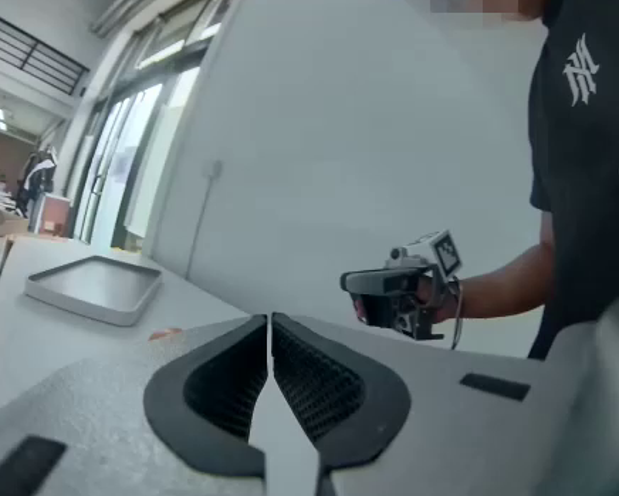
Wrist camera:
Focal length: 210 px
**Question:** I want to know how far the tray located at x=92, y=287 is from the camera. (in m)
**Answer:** around 0.362 m

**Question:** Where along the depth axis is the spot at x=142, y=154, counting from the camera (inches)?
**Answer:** around 57.6 in

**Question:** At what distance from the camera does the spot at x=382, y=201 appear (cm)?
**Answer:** around 68.6 cm

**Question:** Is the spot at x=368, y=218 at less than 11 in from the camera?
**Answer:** no

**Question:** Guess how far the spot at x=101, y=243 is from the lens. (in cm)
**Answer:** around 159.1 cm

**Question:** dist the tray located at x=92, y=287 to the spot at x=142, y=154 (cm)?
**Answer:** around 177.8 cm

